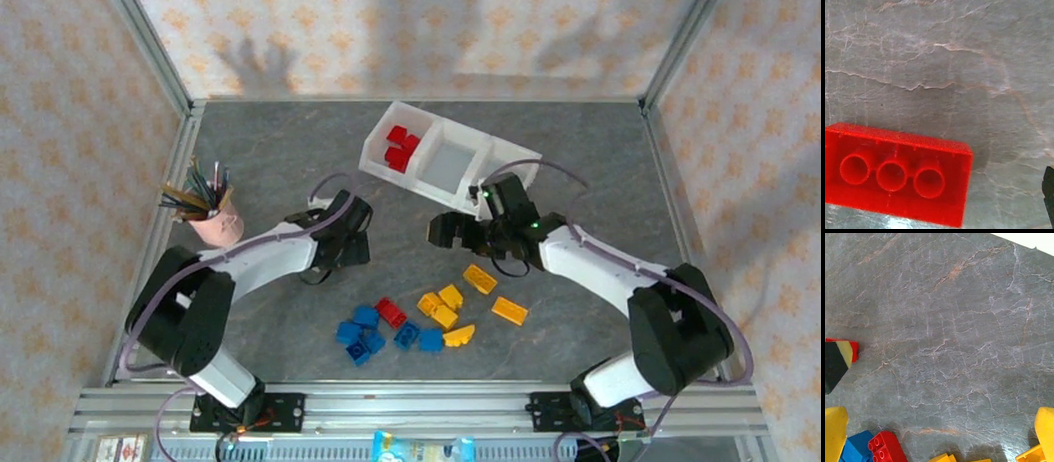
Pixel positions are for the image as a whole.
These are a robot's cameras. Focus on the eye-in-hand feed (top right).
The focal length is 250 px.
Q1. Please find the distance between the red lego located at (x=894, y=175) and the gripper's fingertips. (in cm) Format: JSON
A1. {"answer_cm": 2.0}

